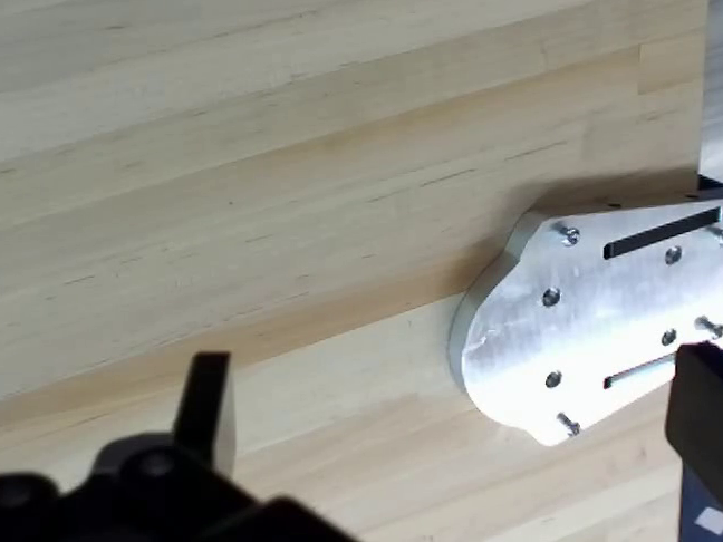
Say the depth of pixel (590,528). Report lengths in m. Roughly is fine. Its depth is about 0.69 m.
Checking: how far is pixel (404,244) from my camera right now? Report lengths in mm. Around 519 mm.
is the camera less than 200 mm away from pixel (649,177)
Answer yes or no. No
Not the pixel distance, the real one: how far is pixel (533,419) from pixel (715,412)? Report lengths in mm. roughly 441 mm
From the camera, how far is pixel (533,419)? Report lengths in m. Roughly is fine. 0.58 m or so.
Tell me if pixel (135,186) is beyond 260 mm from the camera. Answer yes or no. Yes
